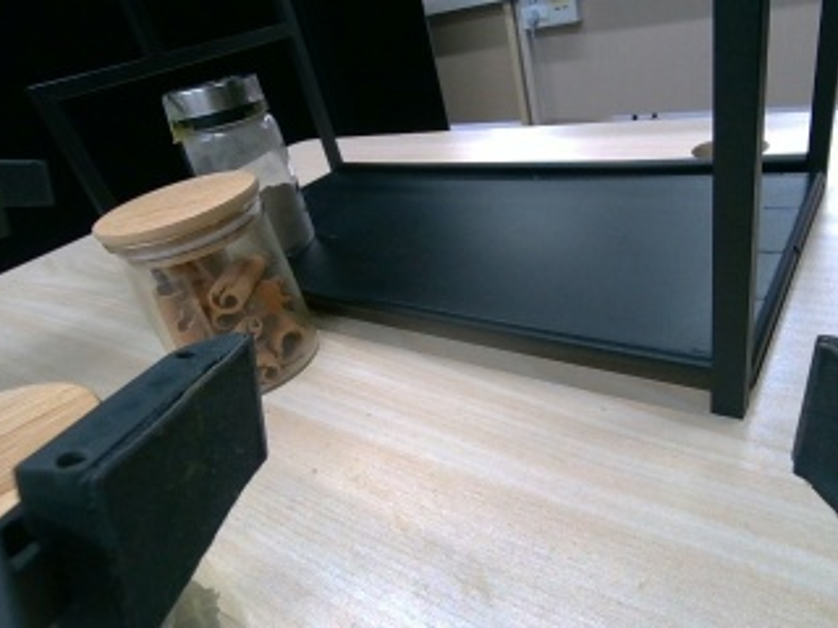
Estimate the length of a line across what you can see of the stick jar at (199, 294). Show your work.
Physical span ≈ 7.4 cm
Edges: (149, 314), (286, 261)
Span in pixels = √((286 - 149)² + (314 - 261)²) = 147 px
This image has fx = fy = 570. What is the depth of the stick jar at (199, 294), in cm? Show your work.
Distance from the camera = focal length × physical span / span in pixels = 570 × 7.4 / 147 = 28.7 cm
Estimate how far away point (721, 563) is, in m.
0.182
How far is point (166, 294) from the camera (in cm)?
28.8
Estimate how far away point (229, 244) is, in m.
0.289
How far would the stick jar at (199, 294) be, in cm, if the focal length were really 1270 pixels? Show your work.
Distance from the camera = focal length × physical span / span in pixels = 1270 × 7.4 / 147 = 63.9 cm
